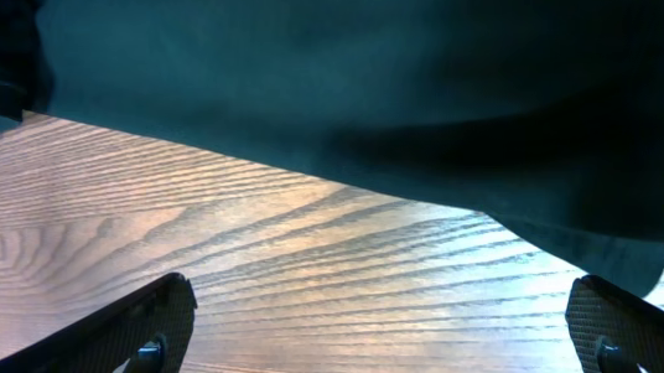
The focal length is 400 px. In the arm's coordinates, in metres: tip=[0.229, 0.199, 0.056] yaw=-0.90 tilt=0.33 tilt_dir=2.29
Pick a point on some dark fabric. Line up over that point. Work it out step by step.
Dark fabric: pixel (514, 73)
Spot straight below the gripper: (429, 187)
Gap right in the image: about 0.023 m
Gap up in the image: about 0.039 m
Image right, in the arm's axes = (cos(yaw), sin(yaw)) = (cos(-0.90), sin(-0.90)) = (0.622, -0.783)
Image up, in the arm's axes = (-sin(yaw), cos(yaw)) = (0.783, 0.622)
Move = gap right * image right + gap up * image up = 0.023 * (0.622, -0.783) + 0.039 * (0.783, 0.622) = (0.045, 0.006) m
New position = tip + move = (0.229, 0.199) + (0.045, 0.006) = (0.274, 0.205) m
Length of the move = sqrt(0.045^2 + 0.006^2) = 0.045 m
Already lined up (within 0.02 m)? 0.045 >= 0.02, so no
